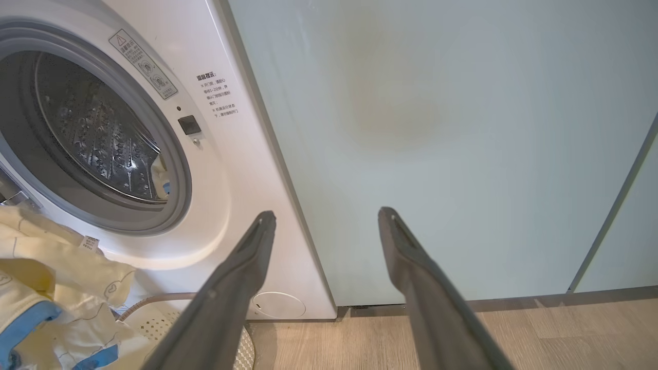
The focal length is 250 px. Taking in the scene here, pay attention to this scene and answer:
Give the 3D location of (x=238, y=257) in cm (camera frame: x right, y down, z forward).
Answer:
(-2.9, 2.3, 7.9)

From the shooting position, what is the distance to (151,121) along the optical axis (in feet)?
1.024

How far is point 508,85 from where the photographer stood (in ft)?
0.786

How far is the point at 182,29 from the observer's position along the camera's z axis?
23.3 cm

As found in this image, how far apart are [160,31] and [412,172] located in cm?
30.6

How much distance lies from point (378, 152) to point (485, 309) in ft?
1.444

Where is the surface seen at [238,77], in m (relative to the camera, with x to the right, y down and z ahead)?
(-0.094, -0.111, 0.256)

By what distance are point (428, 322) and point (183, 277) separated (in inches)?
21.56

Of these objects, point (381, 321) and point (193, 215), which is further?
point (381, 321)

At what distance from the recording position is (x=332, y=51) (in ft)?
0.765

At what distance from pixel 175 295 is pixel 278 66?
0.531 metres

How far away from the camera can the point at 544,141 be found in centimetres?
27.0

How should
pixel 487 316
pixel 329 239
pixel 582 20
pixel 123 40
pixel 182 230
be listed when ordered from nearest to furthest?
pixel 582 20
pixel 123 40
pixel 329 239
pixel 182 230
pixel 487 316

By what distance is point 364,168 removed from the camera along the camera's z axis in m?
0.307

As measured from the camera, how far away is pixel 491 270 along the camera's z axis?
403 millimetres

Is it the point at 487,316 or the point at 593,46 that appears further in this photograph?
the point at 487,316

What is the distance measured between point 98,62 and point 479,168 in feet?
1.512

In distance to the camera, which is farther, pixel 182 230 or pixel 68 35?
pixel 182 230

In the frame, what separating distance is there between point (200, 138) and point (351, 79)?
20.8cm

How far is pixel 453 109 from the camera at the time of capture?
10.10 inches

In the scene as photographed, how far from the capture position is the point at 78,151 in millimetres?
461

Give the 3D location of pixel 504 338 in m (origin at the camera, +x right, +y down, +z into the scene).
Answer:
(0.329, 0.290, 0.460)

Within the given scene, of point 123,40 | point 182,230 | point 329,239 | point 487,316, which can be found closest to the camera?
point 123,40
